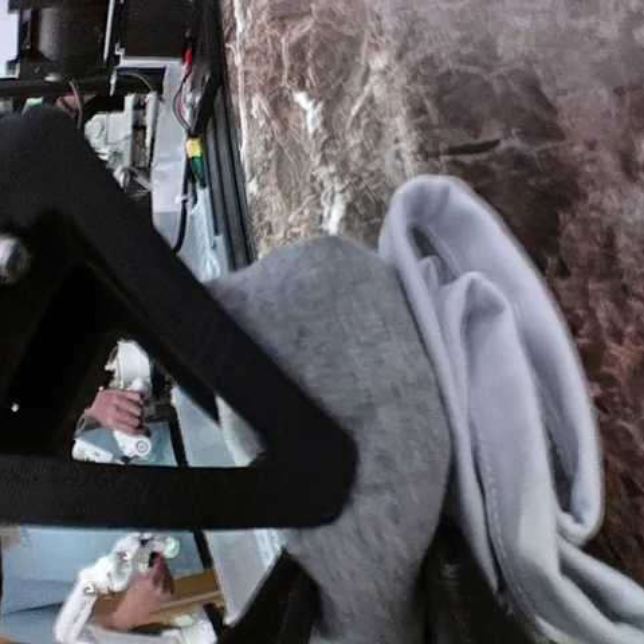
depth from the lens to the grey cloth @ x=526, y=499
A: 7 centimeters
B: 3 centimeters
A: 7 centimeters
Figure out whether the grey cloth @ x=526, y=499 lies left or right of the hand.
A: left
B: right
B: right
